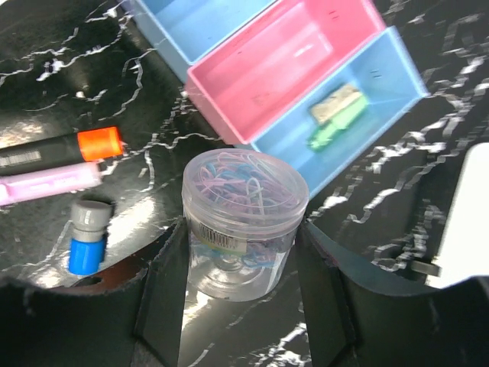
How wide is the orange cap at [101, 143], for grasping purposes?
Approx. 3.5 cm.
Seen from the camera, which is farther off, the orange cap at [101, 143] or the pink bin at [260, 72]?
The pink bin.
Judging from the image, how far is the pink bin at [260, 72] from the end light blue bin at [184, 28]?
Approx. 8.7 cm.
